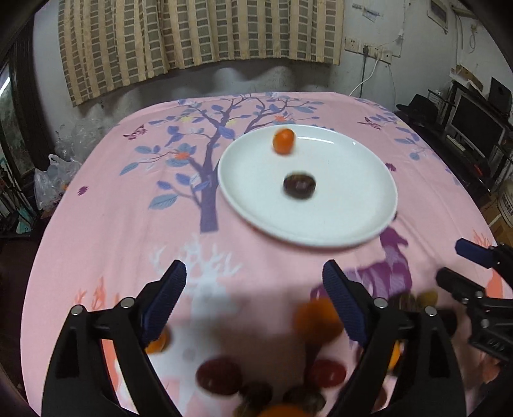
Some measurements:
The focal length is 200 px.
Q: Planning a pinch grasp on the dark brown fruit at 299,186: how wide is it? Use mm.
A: about 42mm
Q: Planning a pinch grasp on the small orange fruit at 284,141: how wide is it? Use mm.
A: about 36mm
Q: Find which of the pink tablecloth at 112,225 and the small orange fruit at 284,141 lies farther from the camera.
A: the small orange fruit
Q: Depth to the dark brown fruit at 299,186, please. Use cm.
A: about 24.2cm
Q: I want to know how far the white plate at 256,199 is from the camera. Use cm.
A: about 25.6cm
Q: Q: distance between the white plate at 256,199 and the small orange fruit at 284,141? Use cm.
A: about 11.3cm
